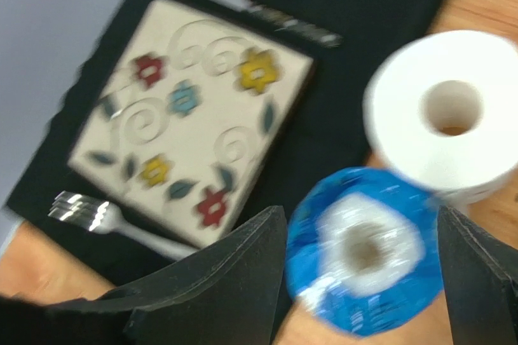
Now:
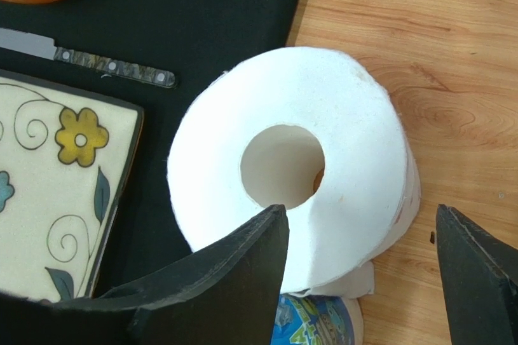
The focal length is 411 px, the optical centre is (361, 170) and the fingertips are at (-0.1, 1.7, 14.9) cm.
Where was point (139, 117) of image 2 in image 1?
[310, 64]
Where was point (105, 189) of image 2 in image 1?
[271, 113]
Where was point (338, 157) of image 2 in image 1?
[494, 111]
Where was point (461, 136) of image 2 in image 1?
out of view
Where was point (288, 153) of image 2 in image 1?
[446, 105]
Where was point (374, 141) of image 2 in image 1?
out of view
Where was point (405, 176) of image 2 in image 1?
out of view
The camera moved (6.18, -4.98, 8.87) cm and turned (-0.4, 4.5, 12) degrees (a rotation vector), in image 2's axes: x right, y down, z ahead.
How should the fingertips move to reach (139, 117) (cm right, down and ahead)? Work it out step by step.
Match in image 1: (310, 64)
Lens distortion: small
Without the rotation = (310, 64) rotated by (0.4, -4.5, -12) degrees = (255, 76)
Parallax in x = 255 - 139 = 116 px
Pixels from centre = 255 - 361 = -106 px
Depth = (focal length × move right - pixels from centre × move ahead) / parallax = (411 × 6.18 - (-106) × 8.87) / 116 = (2539.98 - (-940.22)) / 116 = 3480.2 / 116 = 30.0 cm
Right of the camera = (x - centre x) × depth / focal length = (139 - 361) × 30.0 / 411 = -16.2 cm
Down from the camera = (y - centre y) × depth / focal length = (117 - 170) × 30.0 / 411 = -3.9 cm
Offset = (right, down, depth) - fingertips = (-16.2, -3.9, 30.0) - (-0.1, 1.7, 14.9) = (-16.1, -5.6, 15.1) cm
Between the fingers? no
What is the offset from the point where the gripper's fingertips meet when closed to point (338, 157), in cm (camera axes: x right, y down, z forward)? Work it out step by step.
Match in image 1: (494, 111)
Lens distortion: small
Without the rotation = (494, 111) rotated by (0.4, -4.5, -12) degrees = (444, 87)
Parallax in x = 444 - 338 = 106 px
Pixels from centre = 444 - 361 = 83 px
Depth = (focal length × move right - pixels from centre × move ahead) / parallax = (411 × 6.18 - 83 × 8.87) / 106 = (2539.98 - 736.21) / 106 = 1803.77 / 106 = 17.0 cm
Right of the camera = (x - centre x) × depth / focal length = (338 - 361) × 17.0 / 411 = -1.0 cm
Down from the camera = (y - centre y) × depth / focal length = (157 - 170) × 17.0 / 411 = -0.5 cm
Offset = (right, down, depth) - fingertips = (-1.0, -0.5, 17.0) - (-0.1, 1.7, 14.9) = (-0.9, -2.2, 2.1) cm
Between the fingers? no
